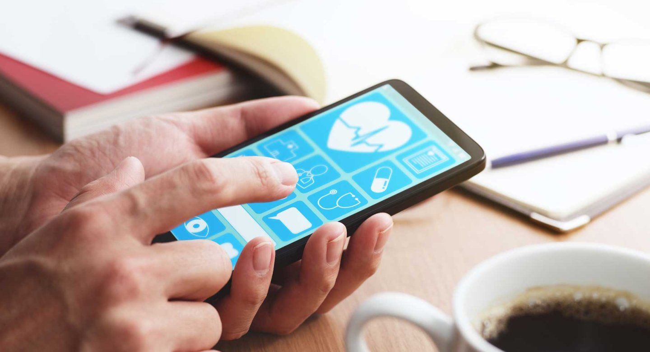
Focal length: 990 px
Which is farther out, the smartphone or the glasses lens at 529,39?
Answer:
The glasses lens.
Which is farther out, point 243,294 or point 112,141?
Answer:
Point 112,141.
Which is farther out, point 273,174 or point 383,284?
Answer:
Point 383,284.
